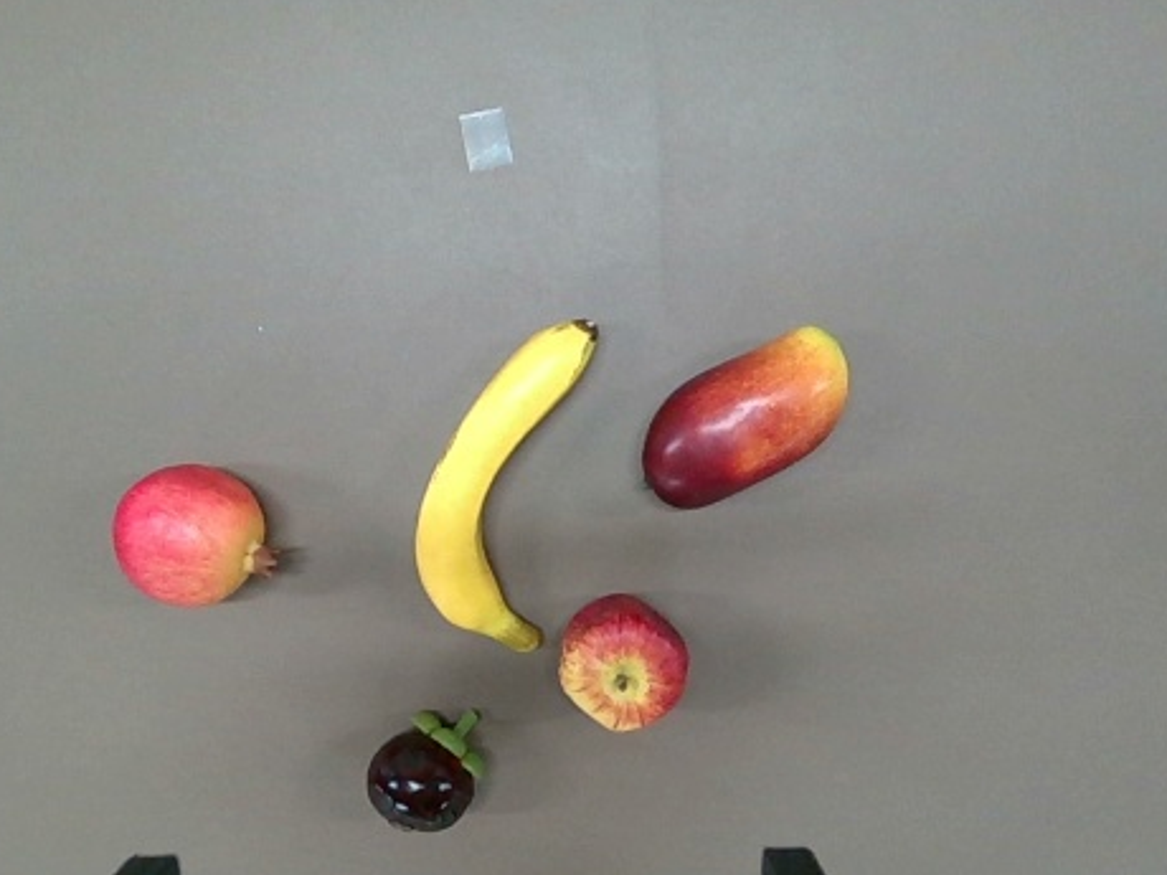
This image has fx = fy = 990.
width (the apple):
7.0 centimeters
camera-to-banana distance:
53.9 centimeters
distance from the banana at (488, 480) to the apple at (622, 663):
12.2 centimeters
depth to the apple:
51.9 centimeters
